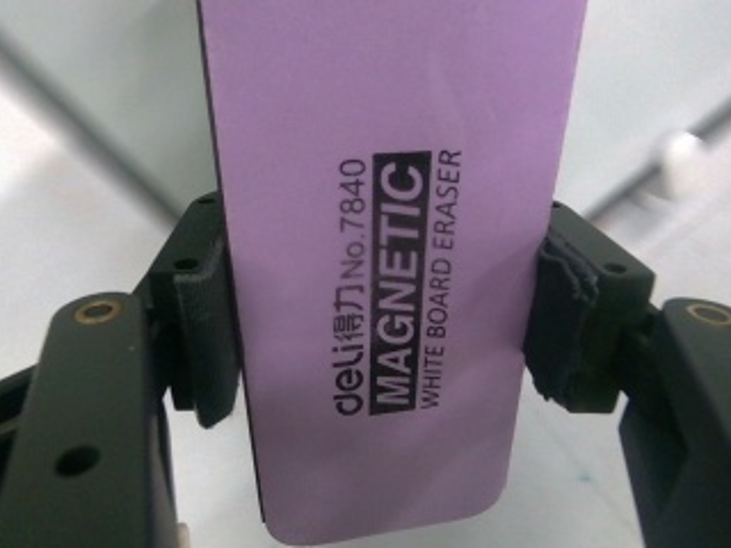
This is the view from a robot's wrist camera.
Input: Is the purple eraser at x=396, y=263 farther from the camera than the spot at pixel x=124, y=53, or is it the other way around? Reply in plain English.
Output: That would be the spot at pixel x=124, y=53.
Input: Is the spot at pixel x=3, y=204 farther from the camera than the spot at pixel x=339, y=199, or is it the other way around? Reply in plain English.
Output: That would be the spot at pixel x=3, y=204.
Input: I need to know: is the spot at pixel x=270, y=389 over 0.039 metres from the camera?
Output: Yes
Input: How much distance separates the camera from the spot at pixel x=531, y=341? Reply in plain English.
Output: Somewhere near 0.097 metres.
